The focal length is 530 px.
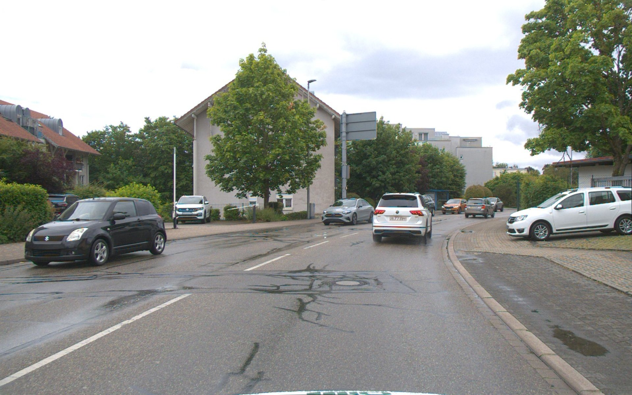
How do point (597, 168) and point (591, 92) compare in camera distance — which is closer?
point (591, 92)

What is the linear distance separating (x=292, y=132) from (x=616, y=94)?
16.9m

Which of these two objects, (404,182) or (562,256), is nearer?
(562,256)

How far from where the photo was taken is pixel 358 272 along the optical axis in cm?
1070

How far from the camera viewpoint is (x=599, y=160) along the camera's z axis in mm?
29194

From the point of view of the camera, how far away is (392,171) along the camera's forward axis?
4998 centimetres

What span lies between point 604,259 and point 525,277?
2.85m

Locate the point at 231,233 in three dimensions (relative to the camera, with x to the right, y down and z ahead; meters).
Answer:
(-3.83, 1.60, 22.66)

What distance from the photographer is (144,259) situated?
507 inches

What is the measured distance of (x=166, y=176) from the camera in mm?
77687

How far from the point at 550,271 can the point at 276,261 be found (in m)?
5.86

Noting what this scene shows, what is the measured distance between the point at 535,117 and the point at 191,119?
30.2 m

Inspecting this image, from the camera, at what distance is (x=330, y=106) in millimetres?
44536

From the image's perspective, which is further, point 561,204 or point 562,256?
point 561,204

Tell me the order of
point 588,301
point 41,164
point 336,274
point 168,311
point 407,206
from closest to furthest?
point 168,311
point 588,301
point 336,274
point 407,206
point 41,164

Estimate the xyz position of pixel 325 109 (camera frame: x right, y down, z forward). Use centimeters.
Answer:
(37, -689, 4542)

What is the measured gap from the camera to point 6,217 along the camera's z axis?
16.4 meters

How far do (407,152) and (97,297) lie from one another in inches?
1776

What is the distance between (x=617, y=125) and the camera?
2142cm

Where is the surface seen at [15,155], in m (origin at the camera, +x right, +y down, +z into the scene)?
(-19.10, -2.31, 33.17)

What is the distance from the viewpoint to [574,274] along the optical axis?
33.3 ft

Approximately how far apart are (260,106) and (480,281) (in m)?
27.4

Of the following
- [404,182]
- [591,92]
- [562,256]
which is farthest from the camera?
[404,182]
